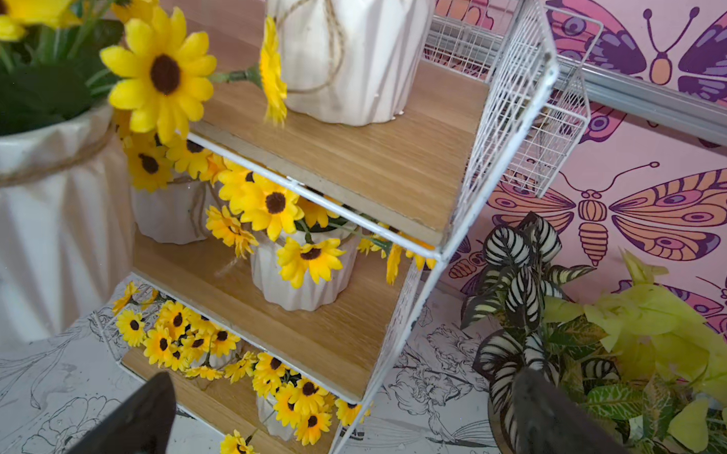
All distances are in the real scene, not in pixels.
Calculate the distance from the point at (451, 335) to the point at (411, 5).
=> About 0.542 meters
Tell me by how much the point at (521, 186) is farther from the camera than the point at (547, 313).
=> About 0.163 meters
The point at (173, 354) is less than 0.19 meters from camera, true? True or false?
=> False
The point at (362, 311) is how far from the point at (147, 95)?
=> About 0.225 meters
